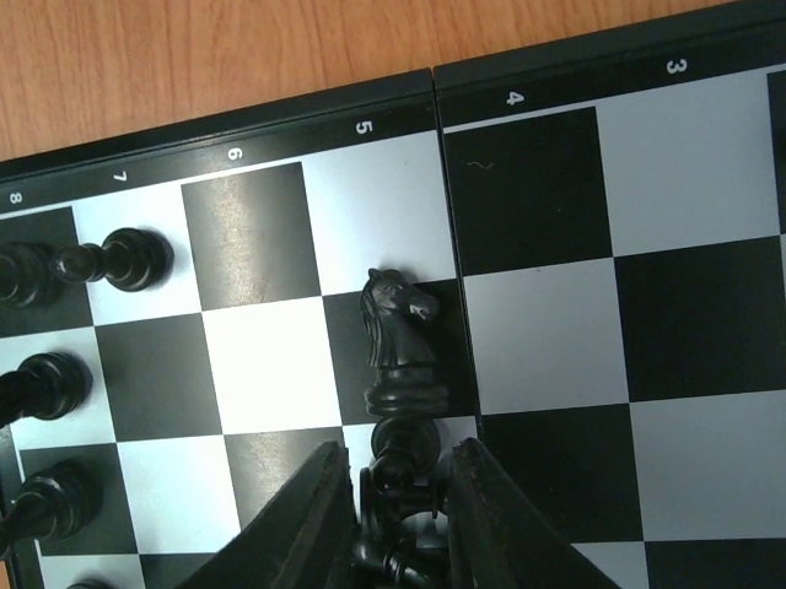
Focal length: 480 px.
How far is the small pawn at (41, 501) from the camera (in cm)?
12.3
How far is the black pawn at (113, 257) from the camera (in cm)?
10.7
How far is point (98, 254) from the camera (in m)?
0.103
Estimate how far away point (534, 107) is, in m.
0.100
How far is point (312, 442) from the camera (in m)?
0.116
